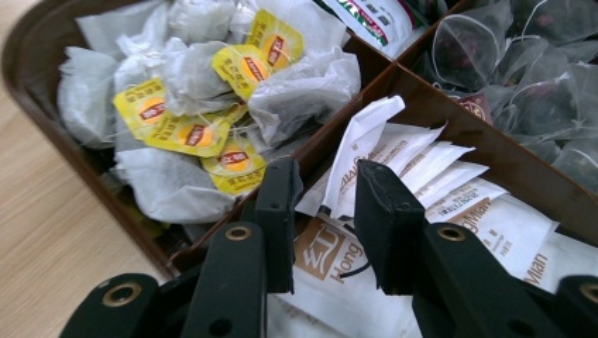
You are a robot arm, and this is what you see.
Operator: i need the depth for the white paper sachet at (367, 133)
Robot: The camera is 13.5 centimetres from the white paper sachet at (367, 133).
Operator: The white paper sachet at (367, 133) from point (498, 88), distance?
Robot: About 7.7 centimetres apart.
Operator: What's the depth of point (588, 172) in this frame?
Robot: About 13.7 centimetres.
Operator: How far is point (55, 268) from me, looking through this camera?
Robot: It's roughly 14.5 centimetres from the lens.
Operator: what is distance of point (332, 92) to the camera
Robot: Estimated at 13.1 centimetres.
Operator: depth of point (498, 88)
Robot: Estimated at 15.3 centimetres.
